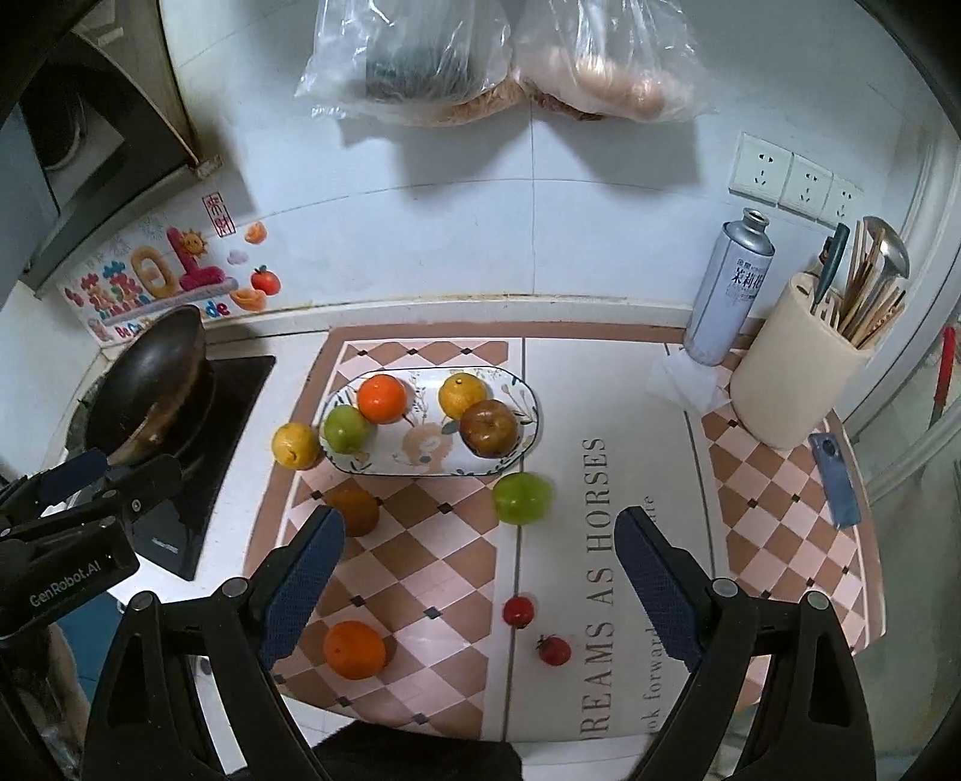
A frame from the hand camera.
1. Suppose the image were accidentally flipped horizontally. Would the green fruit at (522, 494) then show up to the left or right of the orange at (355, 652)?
left
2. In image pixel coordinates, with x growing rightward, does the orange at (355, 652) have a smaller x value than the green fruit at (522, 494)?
yes
